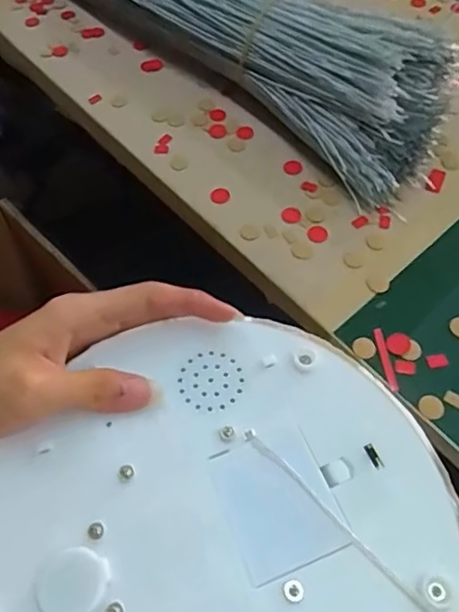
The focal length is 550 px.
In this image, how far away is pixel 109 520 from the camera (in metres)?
0.246

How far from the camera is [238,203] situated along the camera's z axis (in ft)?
1.289

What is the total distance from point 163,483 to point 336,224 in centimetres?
21.4

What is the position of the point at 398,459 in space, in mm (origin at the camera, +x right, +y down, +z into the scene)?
(76, 69, 259)

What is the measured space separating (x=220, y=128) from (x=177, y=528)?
30.1 cm

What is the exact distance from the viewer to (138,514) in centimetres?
24.7

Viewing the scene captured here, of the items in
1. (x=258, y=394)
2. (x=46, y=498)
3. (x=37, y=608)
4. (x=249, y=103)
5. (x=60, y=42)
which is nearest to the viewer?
(x=37, y=608)

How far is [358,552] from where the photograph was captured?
9.30 inches

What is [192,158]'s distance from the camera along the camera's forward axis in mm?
413

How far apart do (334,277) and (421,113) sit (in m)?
0.131

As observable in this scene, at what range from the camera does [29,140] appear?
146.9 cm

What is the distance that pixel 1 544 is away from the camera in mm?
239

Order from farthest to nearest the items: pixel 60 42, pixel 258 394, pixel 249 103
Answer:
pixel 60 42, pixel 249 103, pixel 258 394

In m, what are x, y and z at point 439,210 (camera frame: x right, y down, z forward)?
(0.147, -0.067, 0.388)

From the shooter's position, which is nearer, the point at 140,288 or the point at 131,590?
the point at 131,590

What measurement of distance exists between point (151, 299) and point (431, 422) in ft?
0.561

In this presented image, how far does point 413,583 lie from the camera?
0.748 feet

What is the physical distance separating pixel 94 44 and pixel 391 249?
330mm

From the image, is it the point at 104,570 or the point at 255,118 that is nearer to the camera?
the point at 104,570

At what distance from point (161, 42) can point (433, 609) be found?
0.440 m

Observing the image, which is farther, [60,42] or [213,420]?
[60,42]

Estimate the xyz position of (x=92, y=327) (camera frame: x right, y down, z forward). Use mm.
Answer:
(-71, 11, 284)

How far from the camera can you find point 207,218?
0.390 metres
